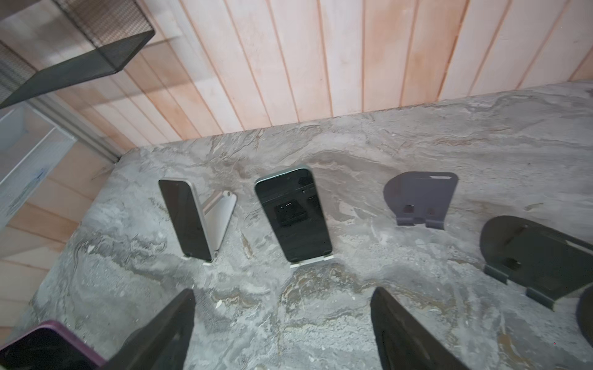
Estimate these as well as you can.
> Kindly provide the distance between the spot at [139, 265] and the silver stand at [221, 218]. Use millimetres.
I get 194 millimetres.
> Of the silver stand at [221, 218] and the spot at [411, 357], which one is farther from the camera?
The silver stand at [221, 218] is further.
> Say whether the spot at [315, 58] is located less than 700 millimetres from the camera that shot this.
Yes
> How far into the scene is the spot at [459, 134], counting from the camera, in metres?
That's 0.358 metres.
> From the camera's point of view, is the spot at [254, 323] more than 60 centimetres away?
No
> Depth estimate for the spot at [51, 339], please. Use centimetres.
Roughly 22.4 centimetres from the viewpoint.
